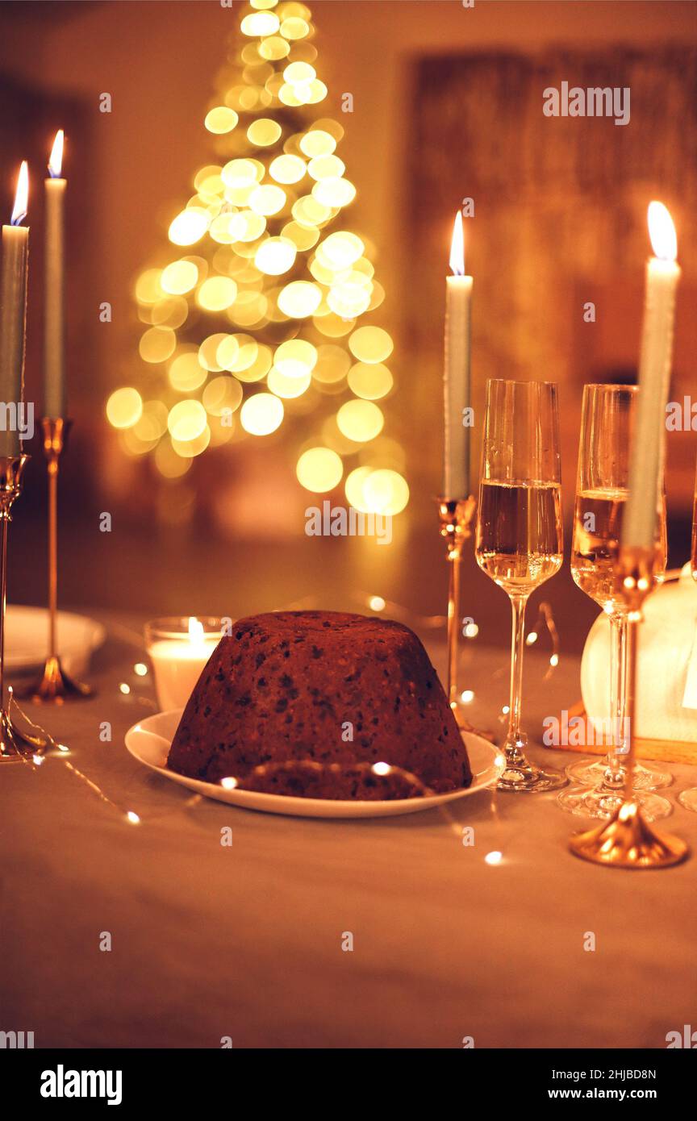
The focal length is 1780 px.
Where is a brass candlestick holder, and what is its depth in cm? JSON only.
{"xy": [628, 816], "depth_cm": 93.7}
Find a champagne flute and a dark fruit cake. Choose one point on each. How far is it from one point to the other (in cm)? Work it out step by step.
Champagne flute: at (602, 589), depth: about 102.6 cm
Dark fruit cake: at (322, 712), depth: about 96.3 cm
Difference in the image plane: about 17.3 cm
Depth difference = 102.6 - 96.3 = 6.3 cm
Total distance = sqrt(difference in the image plane^2 + depth difference^2) = sqrt(17.3^2 + 6.3^2) = 18.4 cm
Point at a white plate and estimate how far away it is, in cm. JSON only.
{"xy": [166, 726], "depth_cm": 107.8}
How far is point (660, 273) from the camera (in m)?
0.845
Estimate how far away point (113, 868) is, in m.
0.920
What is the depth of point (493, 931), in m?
0.867
